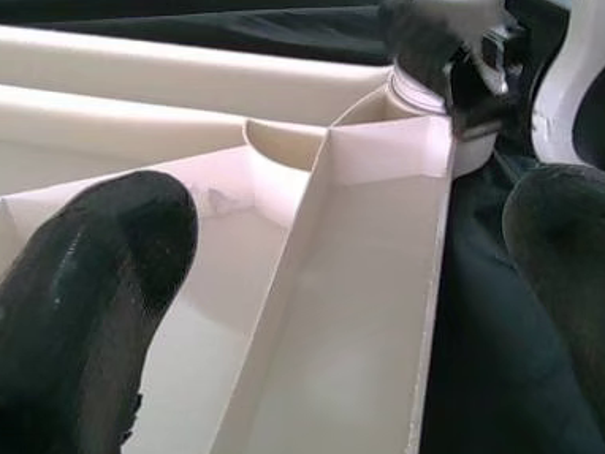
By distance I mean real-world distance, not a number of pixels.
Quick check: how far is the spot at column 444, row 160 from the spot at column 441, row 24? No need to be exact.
about 2 in
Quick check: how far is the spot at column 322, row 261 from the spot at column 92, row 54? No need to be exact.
about 7 in
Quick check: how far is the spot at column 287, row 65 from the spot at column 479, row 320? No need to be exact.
about 6 in
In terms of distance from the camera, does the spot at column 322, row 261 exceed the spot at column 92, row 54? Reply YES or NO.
NO
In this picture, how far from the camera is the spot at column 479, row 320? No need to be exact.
about 9 in
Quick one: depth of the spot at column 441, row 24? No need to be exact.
about 9 in
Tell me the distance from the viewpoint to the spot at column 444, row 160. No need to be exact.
about 11 in
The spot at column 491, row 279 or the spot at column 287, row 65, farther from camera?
the spot at column 287, row 65
